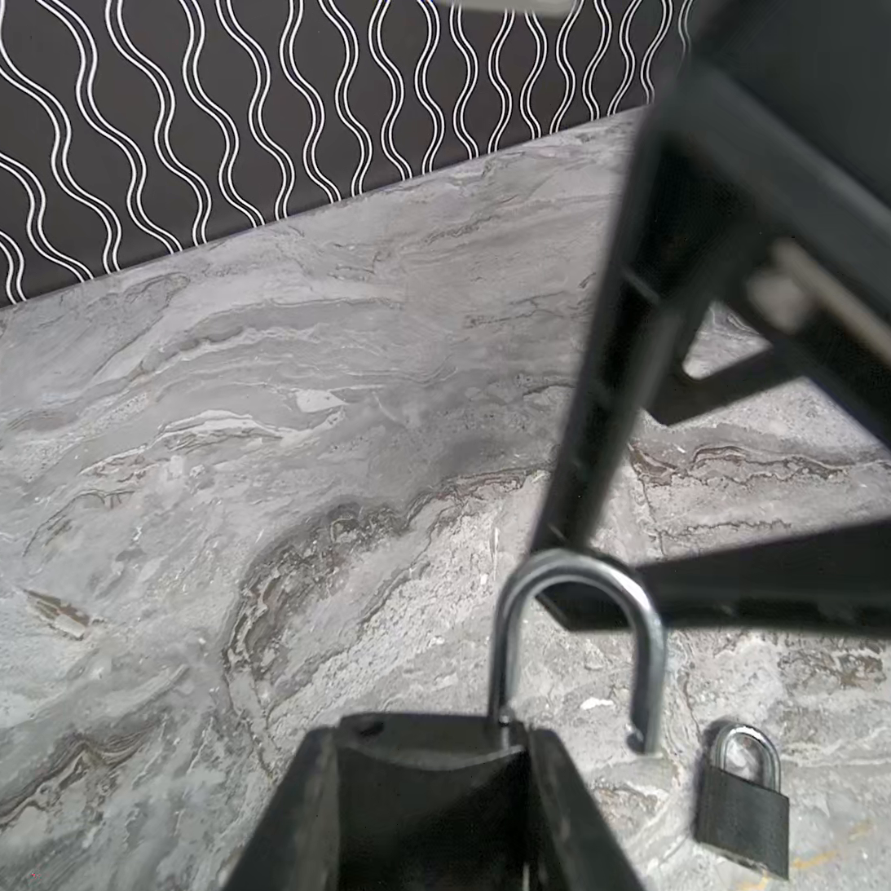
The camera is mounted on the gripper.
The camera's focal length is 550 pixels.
| width of the padlock at x=743, y=809 in scene | 0.035 m |
